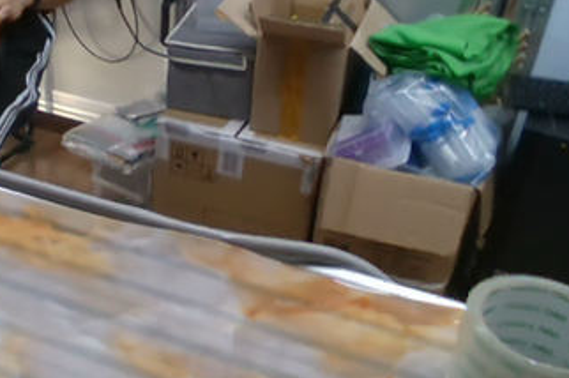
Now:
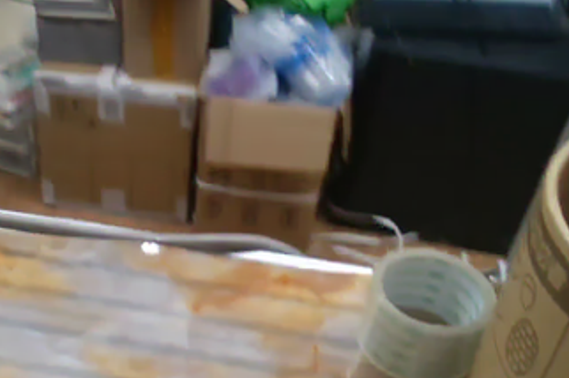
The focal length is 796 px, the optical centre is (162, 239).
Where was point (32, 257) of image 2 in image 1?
[84, 237]
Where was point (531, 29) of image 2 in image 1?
out of view
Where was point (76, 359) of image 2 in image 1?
[102, 343]
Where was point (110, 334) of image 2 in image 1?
[147, 325]
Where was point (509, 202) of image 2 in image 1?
out of view
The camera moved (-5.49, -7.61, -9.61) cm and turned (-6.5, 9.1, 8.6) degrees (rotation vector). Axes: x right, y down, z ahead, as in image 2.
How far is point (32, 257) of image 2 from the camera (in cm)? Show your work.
In image 1: (84, 237)
Lens distortion: small
Without the rotation = (84, 237) rotated by (6.5, -9.1, -8.6) degrees = (-54, 167)
Disparity in y = 167 − 257 = -90 px
Pixels from centre = 167 − 239 = -72 px
Depth = (focal length × move down − pixels from centre × move ahead) ÷ disparity = (796 × (-7.61) − (-72) × (-9.61)) ÷ (-90) = (-6057.56 − 691.92) ÷ (-90) = -6749.48 ÷ (-90) = 75.0 cm
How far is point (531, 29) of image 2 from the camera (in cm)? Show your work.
In image 1: out of view, so can't triangulate
Depth by eye ≈ 180.2 cm
